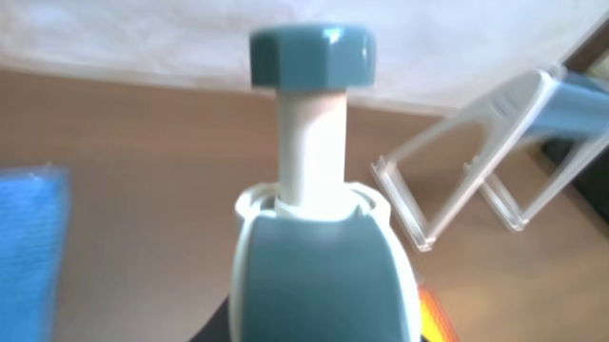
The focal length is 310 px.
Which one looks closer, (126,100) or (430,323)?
(430,323)

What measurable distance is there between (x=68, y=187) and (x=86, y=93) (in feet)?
0.512

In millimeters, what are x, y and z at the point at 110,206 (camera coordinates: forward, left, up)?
(340, 207, -38)

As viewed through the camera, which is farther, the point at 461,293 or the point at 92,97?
the point at 461,293

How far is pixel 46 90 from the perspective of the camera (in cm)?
39.7

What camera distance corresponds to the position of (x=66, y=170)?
0.344 metres

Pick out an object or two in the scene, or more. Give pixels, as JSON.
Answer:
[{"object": "plunger", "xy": [313, 142]}]

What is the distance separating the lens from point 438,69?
693 mm

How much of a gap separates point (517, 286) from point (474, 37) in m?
0.502

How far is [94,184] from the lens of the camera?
13.67 inches

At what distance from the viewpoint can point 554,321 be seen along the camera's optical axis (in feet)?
1.676

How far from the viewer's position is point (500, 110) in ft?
1.205

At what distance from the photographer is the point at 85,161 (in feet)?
1.180

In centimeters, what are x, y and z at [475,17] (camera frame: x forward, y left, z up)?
(61.1, -35.4, 31.0)

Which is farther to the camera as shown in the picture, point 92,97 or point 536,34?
point 536,34

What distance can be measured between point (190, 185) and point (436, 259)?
39.2 centimetres

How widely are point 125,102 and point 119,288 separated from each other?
0.266 meters

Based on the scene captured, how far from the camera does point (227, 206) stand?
0.400 m
